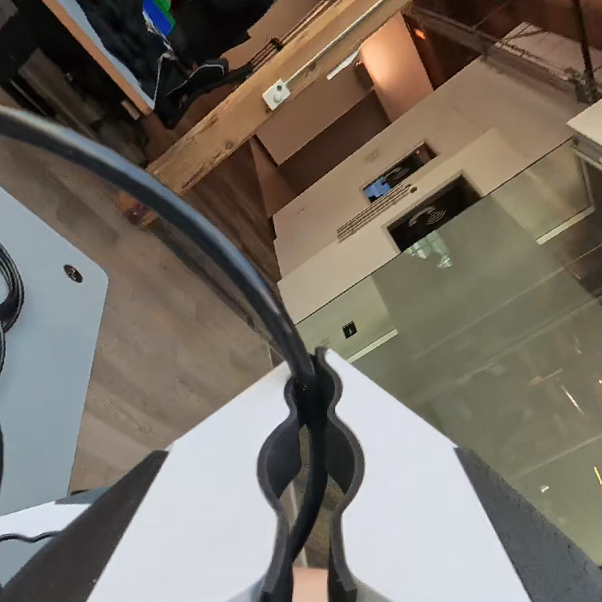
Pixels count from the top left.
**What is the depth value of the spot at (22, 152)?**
roughly 251.2cm

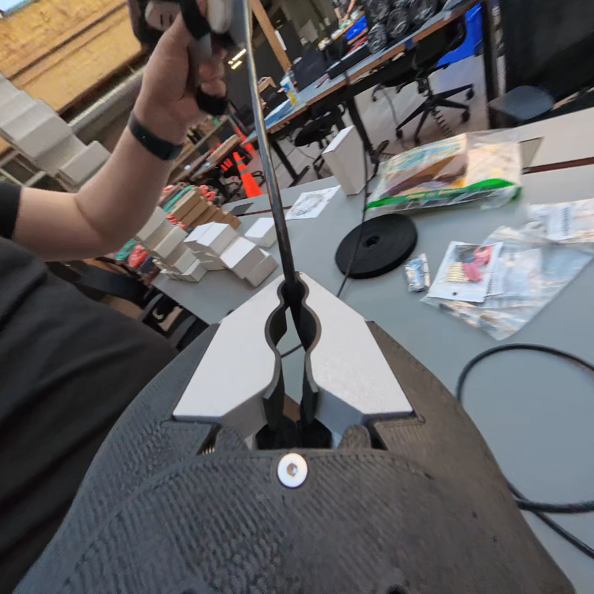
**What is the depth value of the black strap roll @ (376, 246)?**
roughly 55.8cm

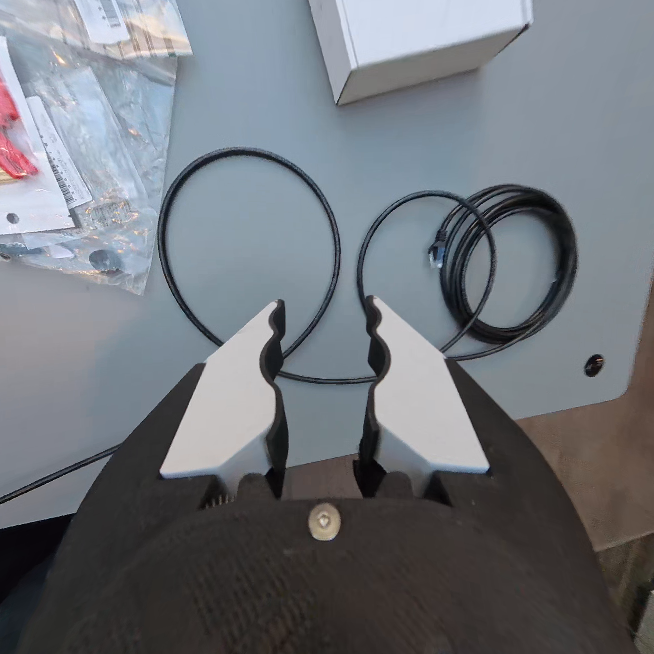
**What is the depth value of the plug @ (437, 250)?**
roughly 29.4cm

